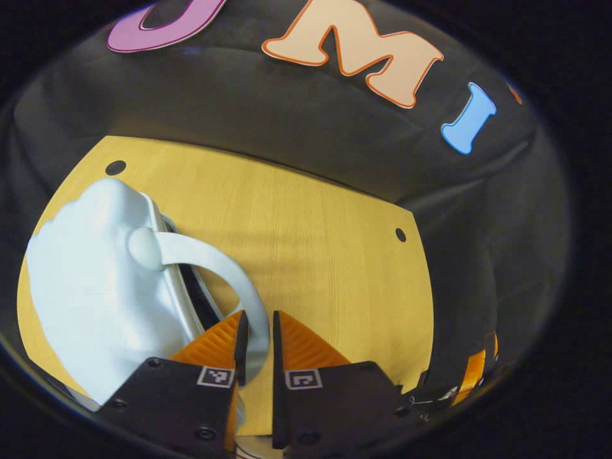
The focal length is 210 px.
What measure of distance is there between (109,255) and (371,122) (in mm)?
514

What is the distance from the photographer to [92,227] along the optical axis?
0.107 metres

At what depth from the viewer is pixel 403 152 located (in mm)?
452

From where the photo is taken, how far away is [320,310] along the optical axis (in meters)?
0.374

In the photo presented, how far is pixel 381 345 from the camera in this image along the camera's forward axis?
0.389 metres

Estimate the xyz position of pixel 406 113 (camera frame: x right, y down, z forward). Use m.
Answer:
(0.242, -0.288, 0.348)

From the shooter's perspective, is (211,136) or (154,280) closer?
(154,280)

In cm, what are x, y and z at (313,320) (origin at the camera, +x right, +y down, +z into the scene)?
(2.1, 19.6, 35.6)

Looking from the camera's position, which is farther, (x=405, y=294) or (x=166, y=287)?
(x=405, y=294)

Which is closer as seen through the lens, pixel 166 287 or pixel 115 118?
pixel 166 287

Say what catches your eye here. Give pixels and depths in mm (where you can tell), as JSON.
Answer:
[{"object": "wooden table", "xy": [318, 268], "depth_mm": 423}, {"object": "small pale blue suitcase", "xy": [95, 293]}]

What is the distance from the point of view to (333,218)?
20.50 inches

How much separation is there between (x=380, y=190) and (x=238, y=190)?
0.421 metres

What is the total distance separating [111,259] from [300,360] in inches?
6.67

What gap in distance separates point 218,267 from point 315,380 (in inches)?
4.56

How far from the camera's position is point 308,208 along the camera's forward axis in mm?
502

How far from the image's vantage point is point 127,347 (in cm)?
8.7

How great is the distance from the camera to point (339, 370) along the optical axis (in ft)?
0.228
